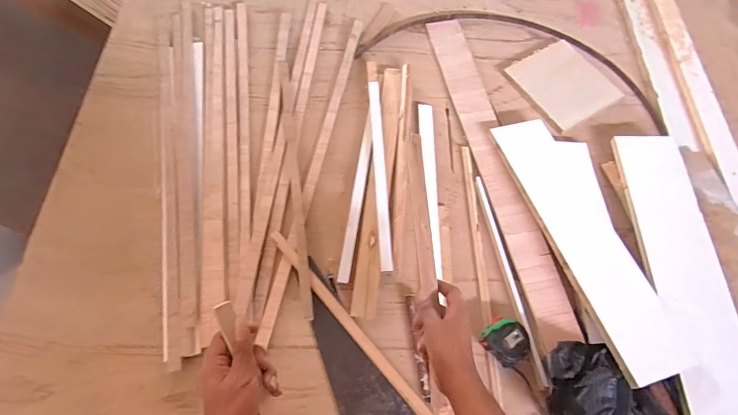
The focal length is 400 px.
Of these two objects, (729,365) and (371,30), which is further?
(371,30)

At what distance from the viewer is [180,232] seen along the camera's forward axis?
2.419ft

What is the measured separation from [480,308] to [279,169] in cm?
46.8

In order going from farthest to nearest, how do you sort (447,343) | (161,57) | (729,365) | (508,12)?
(508,12) → (161,57) → (729,365) → (447,343)

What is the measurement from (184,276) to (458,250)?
19.64 inches

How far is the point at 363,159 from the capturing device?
2.668 feet

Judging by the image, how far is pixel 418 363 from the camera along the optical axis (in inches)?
26.35

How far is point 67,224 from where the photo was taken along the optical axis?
2.443 feet

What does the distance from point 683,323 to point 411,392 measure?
1.501 feet

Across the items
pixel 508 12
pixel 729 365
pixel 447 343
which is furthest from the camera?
pixel 508 12

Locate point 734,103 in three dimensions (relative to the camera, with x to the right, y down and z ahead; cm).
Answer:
(81.7, -23.3, 89.2)

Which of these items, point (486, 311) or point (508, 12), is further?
point (508, 12)

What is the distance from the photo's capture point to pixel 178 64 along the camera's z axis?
2.992ft

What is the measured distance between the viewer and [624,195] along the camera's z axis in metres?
0.782

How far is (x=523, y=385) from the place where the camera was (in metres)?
0.659

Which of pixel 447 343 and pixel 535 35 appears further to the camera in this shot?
pixel 535 35

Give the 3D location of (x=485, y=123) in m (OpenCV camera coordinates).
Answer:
(0.250, -0.179, 0.856)

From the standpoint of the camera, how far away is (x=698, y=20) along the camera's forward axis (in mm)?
960

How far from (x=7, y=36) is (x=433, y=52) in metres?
1.438

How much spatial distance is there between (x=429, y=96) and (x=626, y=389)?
2.166ft

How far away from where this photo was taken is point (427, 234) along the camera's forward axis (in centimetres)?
59.0

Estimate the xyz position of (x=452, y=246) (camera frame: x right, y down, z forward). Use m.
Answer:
(0.159, 0.075, 0.761)

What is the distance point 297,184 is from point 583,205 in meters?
0.568
